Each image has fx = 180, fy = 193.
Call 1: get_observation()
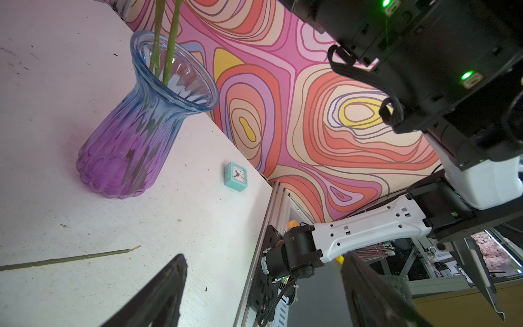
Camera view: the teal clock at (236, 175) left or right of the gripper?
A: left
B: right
A
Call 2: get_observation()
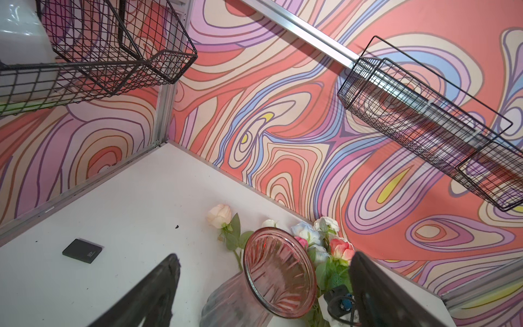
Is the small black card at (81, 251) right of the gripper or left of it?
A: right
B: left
B
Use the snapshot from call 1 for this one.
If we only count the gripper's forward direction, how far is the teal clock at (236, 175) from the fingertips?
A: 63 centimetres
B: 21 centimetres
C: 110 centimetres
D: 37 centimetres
D
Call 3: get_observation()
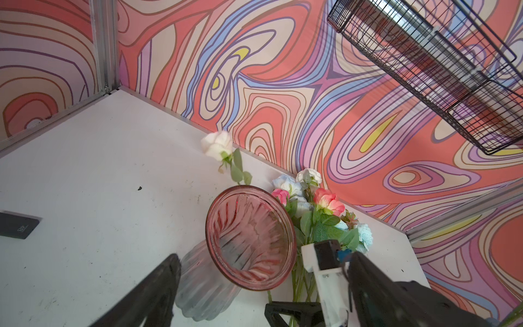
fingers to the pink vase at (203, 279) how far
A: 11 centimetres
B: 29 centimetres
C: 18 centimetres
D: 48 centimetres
C
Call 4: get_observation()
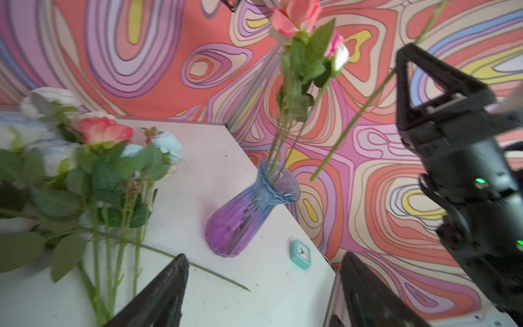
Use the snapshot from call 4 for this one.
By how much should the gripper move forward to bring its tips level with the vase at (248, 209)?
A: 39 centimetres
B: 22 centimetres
B
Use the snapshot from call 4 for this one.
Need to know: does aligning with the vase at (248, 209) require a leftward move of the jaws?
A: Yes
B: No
A
